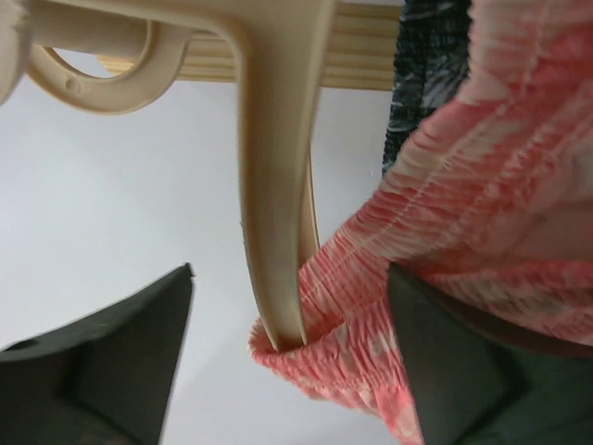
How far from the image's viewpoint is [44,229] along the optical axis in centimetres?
36.7

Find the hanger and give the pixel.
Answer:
(273, 185)

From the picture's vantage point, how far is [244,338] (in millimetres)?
451

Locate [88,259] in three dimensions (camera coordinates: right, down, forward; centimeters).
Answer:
(-22.2, 3.8, 38.7)

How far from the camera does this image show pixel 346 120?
30.5 centimetres

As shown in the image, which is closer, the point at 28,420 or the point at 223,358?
the point at 28,420

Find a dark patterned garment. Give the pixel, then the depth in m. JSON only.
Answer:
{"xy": [422, 83], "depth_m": 0.144}

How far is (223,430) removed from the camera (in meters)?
0.572

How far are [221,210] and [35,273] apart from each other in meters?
0.234

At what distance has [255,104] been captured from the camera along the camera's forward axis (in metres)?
0.074

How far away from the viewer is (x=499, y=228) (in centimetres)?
12.1

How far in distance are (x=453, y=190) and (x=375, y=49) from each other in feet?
0.396

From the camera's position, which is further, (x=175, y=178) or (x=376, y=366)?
(x=175, y=178)

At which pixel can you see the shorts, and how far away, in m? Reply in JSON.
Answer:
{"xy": [482, 185], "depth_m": 0.115}

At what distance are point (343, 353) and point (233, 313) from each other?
0.987 ft

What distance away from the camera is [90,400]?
7.8cm

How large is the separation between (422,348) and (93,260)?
37.5cm

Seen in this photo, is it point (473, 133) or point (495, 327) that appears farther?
point (473, 133)

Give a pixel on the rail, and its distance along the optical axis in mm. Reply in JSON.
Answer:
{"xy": [361, 69], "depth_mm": 209}

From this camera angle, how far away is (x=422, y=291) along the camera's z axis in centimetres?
11.3

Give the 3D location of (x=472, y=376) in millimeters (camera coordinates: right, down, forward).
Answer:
(42, 36, 84)
